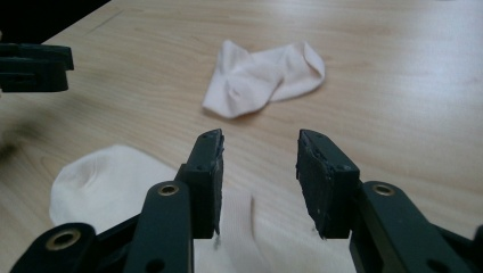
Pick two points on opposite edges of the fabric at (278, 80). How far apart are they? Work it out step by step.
Actual size: about 10.5 cm
Edges: (212, 79), (323, 81)
Apparent size = sqrt((323 - 212)^2 + (81 - 79)^2) = 111 px
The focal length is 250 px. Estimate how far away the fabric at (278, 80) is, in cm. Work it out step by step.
Distance from the camera = focal length * actual size / apparent size = 250 * 10.5 / 111 = 23.6 cm
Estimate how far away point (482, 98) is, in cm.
18.8
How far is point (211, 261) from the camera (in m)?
0.150
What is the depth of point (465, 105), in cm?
18.7
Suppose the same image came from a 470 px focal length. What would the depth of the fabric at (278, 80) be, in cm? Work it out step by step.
Distance from the camera = focal length * actual size / apparent size = 470 * 10.5 / 111 = 44.5 cm
